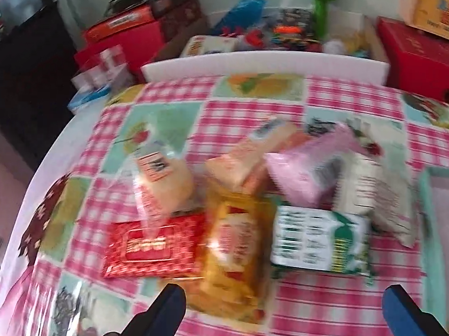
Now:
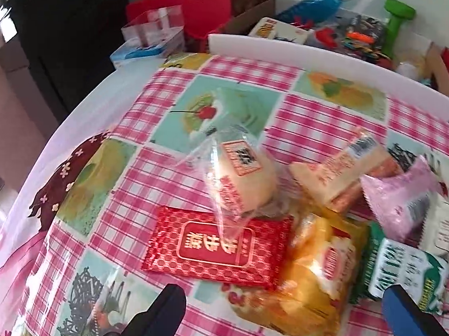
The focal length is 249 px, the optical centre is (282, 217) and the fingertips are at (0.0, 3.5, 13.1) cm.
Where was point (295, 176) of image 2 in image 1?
[210, 172]
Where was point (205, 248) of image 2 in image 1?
[141, 249]
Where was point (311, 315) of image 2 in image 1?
[220, 291]
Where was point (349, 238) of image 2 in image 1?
[246, 213]
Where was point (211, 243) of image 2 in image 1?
[145, 244]
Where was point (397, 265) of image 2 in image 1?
[297, 229]
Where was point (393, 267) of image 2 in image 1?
[293, 232]
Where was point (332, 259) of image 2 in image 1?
[227, 234]
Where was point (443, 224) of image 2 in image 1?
[362, 181]
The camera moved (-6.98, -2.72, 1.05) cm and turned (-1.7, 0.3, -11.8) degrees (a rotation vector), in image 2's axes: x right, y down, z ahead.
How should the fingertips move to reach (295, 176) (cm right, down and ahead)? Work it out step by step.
Match in image 1: (210, 172)
Lens distortion: small
Corrected for the turn = (210, 172) rotated by (1.7, -0.3, 11.8) degrees = (220, 150)
Parallax in x = 220 - 295 = -75 px
Pixels from centre = 220 - 282 = -62 px
Depth = (focal length * move right - pixels from centre * move ahead) / parallax = (249 * (-6.98) - (-62) * 1.05) / (-75) = (-1738.02 - (-65.1)) / (-75) = -1672.92 / (-75) = 22.3 cm
Right of the camera = (x - centre x) * depth / focal length = (295 - 282) * 22.3 / 249 = 1.2 cm
Down from the camera = (y - centre y) * depth / focal length = (176 - 217) * 22.3 / 249 = -3.7 cm
Offset = (right, down, depth) - fingertips = (1.2, -3.7, 22.3) - (0.0, 3.5, 13.1) = (1.2, -7.2, 9.2) cm
Between the fingers? no
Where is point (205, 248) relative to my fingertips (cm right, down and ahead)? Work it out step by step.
Match in image 1: (141, 249)
Lens distortion: too large to triangulate
Depth ≈ 18.7 cm
Right of the camera ≈ -6.0 cm
Down from the camera ≈ 2.3 cm
Offset = (right, down, depth) - fingertips = (-6.0, 2.3, 18.7) - (0.0, 3.5, 13.1) = (-6.0, -1.2, 5.6) cm
Between the fingers? no
